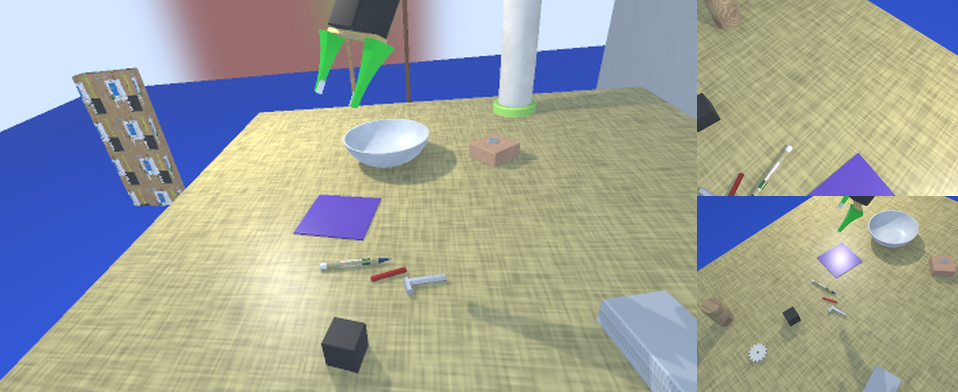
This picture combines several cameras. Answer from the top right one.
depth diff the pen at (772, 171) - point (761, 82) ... -73 millimetres
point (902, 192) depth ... 308 millimetres
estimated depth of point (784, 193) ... 303 millimetres
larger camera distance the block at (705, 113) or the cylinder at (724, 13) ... The cylinder
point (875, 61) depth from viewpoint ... 408 millimetres
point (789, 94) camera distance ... 372 millimetres
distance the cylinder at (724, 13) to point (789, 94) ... 180 millimetres
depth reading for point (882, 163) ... 325 millimetres
